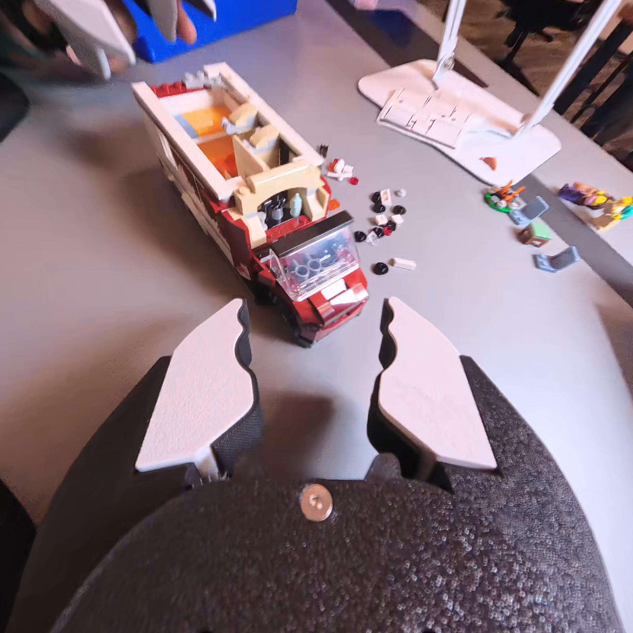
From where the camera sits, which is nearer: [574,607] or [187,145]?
[574,607]

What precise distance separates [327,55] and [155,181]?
1.038 ft

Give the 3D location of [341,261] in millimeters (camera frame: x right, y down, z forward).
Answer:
(14, -30, 148)

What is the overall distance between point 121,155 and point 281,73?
0.728 feet

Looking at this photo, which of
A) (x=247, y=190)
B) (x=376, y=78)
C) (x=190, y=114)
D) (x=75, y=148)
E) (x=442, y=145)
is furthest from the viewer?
(x=376, y=78)

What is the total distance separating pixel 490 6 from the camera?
302.3cm

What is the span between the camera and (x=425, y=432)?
6.6 cm

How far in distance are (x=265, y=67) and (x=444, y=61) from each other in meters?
0.23

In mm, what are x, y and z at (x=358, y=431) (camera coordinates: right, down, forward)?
(24, 66, 153)

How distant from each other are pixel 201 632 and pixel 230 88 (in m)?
0.24

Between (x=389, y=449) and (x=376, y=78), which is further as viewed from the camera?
(x=376, y=78)

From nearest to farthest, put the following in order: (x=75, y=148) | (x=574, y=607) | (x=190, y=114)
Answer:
(x=574, y=607) → (x=190, y=114) → (x=75, y=148)

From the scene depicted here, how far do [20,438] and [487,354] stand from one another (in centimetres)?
27.4

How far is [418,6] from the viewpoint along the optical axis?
49.4cm

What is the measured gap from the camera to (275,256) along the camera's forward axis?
130mm

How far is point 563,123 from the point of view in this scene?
36.1 centimetres

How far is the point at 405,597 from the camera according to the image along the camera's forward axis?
1.54 inches

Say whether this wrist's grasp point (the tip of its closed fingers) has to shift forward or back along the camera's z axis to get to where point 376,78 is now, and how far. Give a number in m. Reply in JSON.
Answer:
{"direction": "forward", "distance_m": 0.194}

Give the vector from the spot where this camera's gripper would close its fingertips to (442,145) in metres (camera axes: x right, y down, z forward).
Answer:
(0.137, -0.177, 0.145)

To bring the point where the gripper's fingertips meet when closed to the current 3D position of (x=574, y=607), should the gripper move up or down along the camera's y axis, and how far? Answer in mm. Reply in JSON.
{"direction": "down", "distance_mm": 53}

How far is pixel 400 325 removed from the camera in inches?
4.13

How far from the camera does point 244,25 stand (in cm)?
34.5

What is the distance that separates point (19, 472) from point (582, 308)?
379 millimetres

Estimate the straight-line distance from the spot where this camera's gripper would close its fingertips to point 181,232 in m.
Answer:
0.12

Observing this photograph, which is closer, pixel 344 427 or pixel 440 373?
pixel 440 373

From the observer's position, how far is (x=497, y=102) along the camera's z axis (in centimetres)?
35.1

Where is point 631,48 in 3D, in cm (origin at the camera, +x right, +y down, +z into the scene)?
(328.2, -278.8, 276.4)
